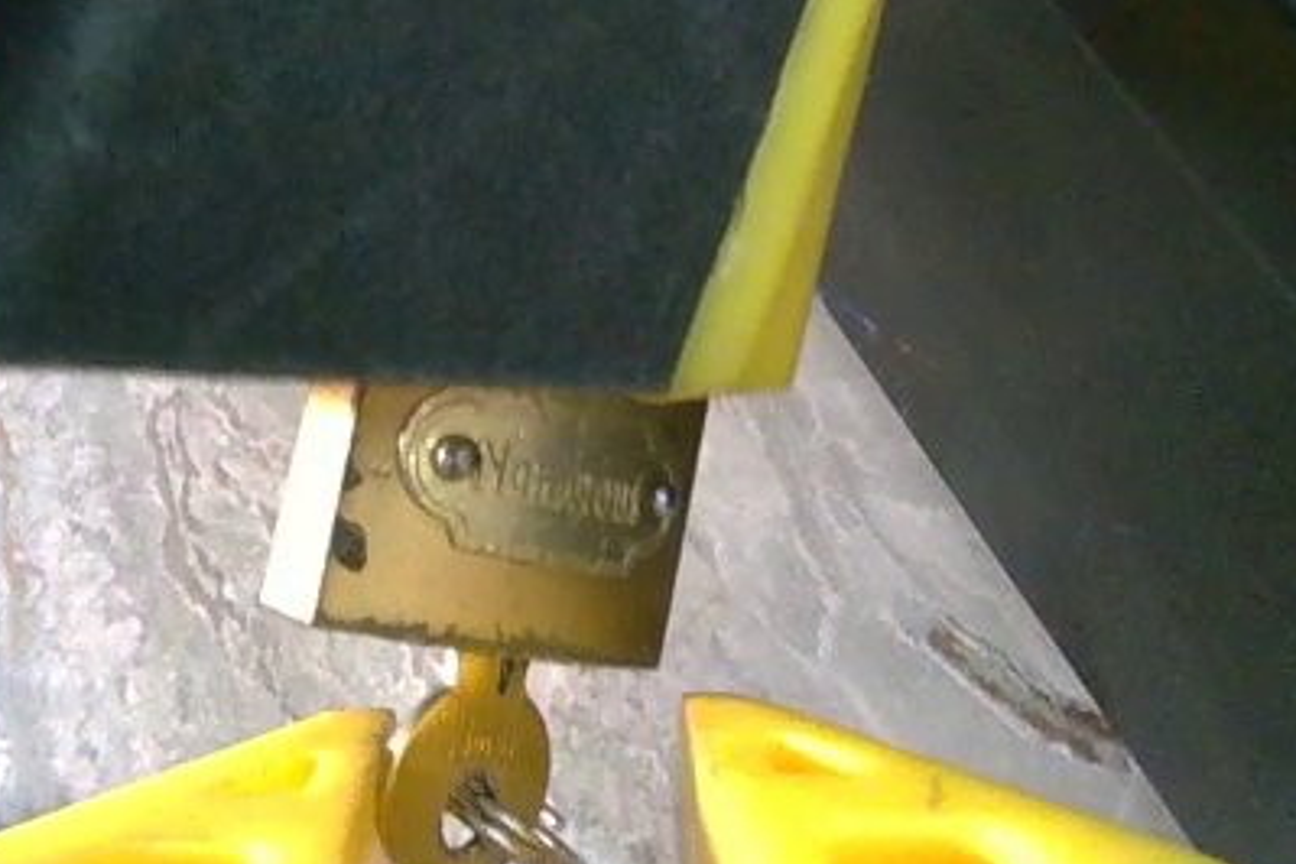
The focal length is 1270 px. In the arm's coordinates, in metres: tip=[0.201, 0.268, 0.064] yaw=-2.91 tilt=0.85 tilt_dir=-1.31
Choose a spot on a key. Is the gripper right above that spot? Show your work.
Key: pixel (456, 774)
Going straight down, the gripper lands at: (544, 764)
Offset right in the image ≈ -0.006 m
Offset up in the image ≈ -0.001 m
Image right, in the arm's axes = (cos(yaw), sin(yaw)) = (cos(-2.91), sin(-2.91)) = (-0.973, -0.230)
Image up, in the arm's axes = (-sin(yaw), cos(yaw)) = (0.230, -0.973)
Move = offset right × image right + offset up × image up = -0.006 × (-0.973, -0.230) + (-0.001) × (0.230, -0.973) = (0.006, 0.002) m
Target = tip + move = (0.201, 0.268) + (0.006, 0.002) = (0.207, 0.270) m
Distance to move = √(0.006² + 0.002²) = 0.006 m
Lined up (within 0.02 m)? 0.006 < 0.02, so yes
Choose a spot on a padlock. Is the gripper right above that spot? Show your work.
Padlock: pixel (501, 521)
Going straight down, the gripper lands at: (544, 764)
Offset right in the image ≈ -0.002 m
Offset up in the image ≈ 0.014 m
Image right, in the arm's axes = (cos(yaw), sin(yaw)) = (cos(-2.91), sin(-2.91)) = (-0.973, -0.230)
Image up, in the arm's axes = (-sin(yaw), cos(yaw)) = (0.230, -0.973)
Move = offset right × image right + offset up × image up = -0.002 × (-0.973, -0.230) + 0.014 × (0.230, -0.973) = (0.005, -0.013) m
Target = tip + move = (0.201, 0.268) + (0.005, -0.013) = (0.206, 0.255) m
Distance to move = √(0.005² + (-0.013)²) = 0.014 m
Lined up (within 0.02 m)? 0.014 < 0.02, so yes
